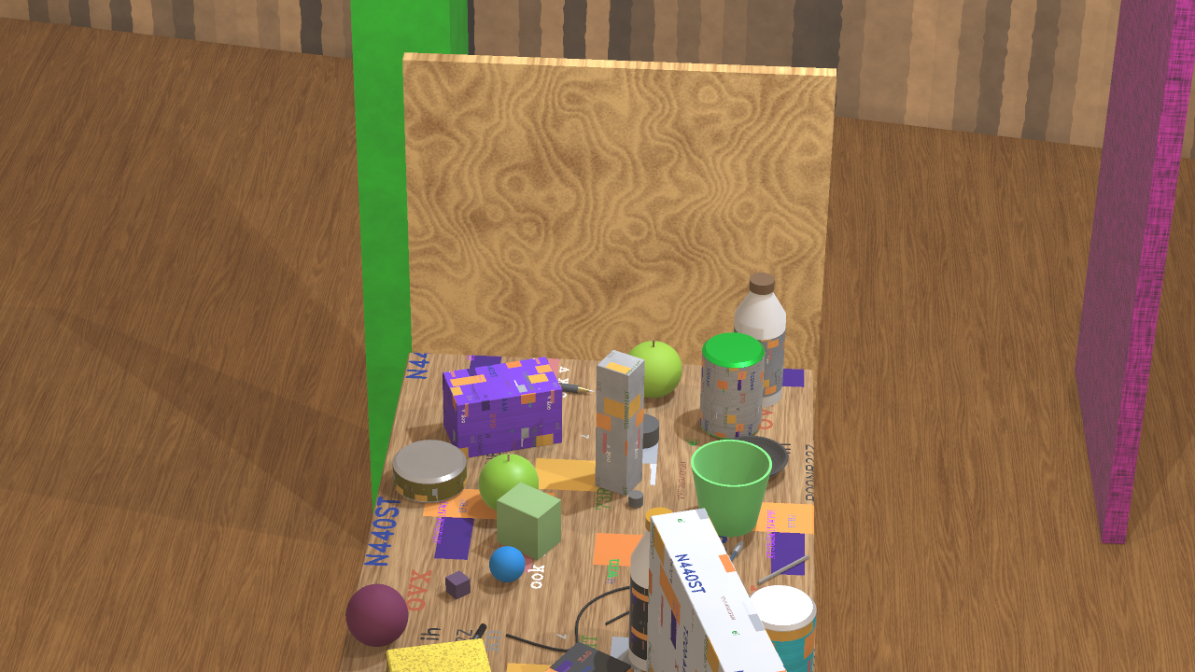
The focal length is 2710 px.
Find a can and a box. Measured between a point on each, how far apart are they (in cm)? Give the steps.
Can: pixel (731, 385), depth ~ 317.7 cm
Box: pixel (502, 407), depth ~ 316.3 cm
Difference in the image plane ~ 26.9 cm
Depth difference = 317.7 - 316.3 = 1.4 cm
Total distance = sqrt(difference in the image plane**2 + depth difference**2) = sqrt(26.9**2 + 1.4**2) = 26.9 cm
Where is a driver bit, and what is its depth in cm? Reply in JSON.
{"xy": [783, 569], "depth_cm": 300.8}
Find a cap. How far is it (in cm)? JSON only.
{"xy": [636, 498], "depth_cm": 309.9}
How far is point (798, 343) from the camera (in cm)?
345.7
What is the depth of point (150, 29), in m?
6.107
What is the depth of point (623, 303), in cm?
344.1
